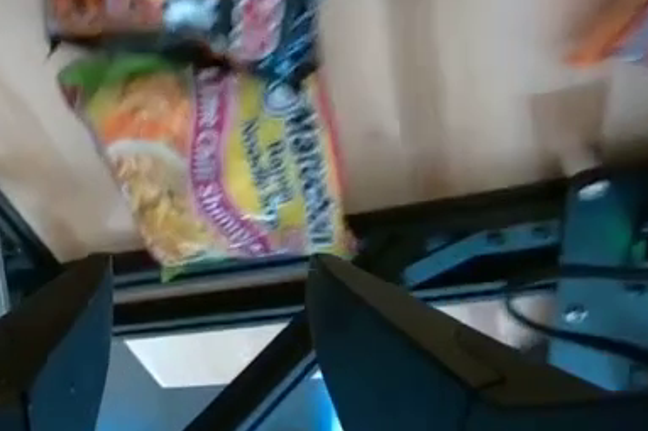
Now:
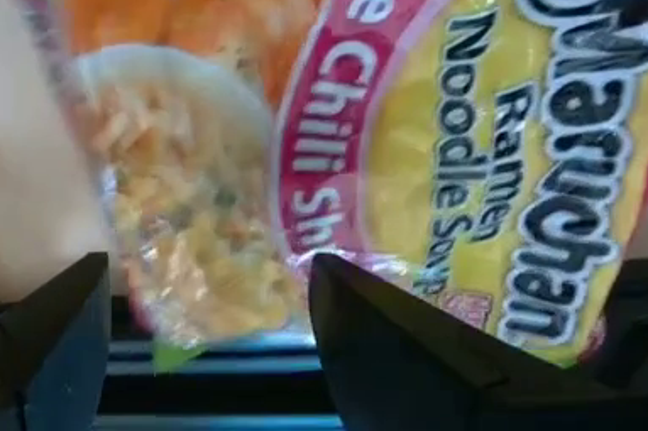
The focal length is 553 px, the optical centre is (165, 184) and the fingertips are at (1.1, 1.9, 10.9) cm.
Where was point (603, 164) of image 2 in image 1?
[318, 166]
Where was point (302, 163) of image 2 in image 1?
[199, 177]
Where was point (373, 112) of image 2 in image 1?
[221, 155]
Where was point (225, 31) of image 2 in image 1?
[159, 133]
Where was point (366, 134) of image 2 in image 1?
[221, 163]
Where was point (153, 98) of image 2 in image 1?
[137, 158]
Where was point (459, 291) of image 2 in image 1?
[287, 226]
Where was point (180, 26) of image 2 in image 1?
[142, 132]
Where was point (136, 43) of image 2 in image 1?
[128, 139]
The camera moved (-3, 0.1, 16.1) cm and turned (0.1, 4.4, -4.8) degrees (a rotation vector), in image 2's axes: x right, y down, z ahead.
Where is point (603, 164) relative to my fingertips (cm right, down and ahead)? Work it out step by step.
In image 1: (318, 166)
Lens distortion: small
With the camera's turn undone = (318, 166) rotated by (-0.1, -4.4, 4.8) degrees = (274, 178)
Disparity in x = 274 - 603 = -329 px
Pixels from centre = 274 - 165 = 109 px
Depth = (focal length * move right - pixels from centre * move ahead) / disparity = (553 * (-3) - 109 * 16.1) / (-329) = (-1659 - 1754.9) / (-329) = -3413.9 / (-329) = 10.4 cm
Right of the camera ≈ 8.4 cm
Down from the camera ≈ -0.4 cm
Offset = (right, down, depth) - fingertips = (8.4, -0.4, 10.4) - (1.1, 1.9, 10.9) = (7.3, -2.3, -0.5) cm
If I closed now, would that point be between the fingertips? no
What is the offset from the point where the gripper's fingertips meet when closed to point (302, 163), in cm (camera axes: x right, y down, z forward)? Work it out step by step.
In image 1: (199, 177)
Lens distortion: small
With the camera's turn undone = (199, 177) rotated by (-0.1, -4.4, 4.8) degrees = (157, 179)
Disparity in x = 157 - 302 = -145 px
Pixels from centre = 157 - 165 = -8 px
Depth = (focal length * move right - pixels from centre * move ahead) / disparity = (553 * (-3) - (-8) * 16.1) / (-145) = (-1659 - (-128.8)) / (-145) = -1530.2 / (-145) = 10.6 cm
Right of the camera = (x - centre x) * depth / focal length = (302 - 165) * 10.6 / 553 = 2.6 cm
Down from the camera = (y - centre y) * depth / focal length = (163 - 184) * 10.6 / 553 = -0.4 cm
Offset = (right, down, depth) - fingertips = (2.6, -0.4, 10.6) - (1.1, 1.9, 10.9) = (1.5, -2.3, -0.3) cm
If I closed now, would that point be between the fingertips? no
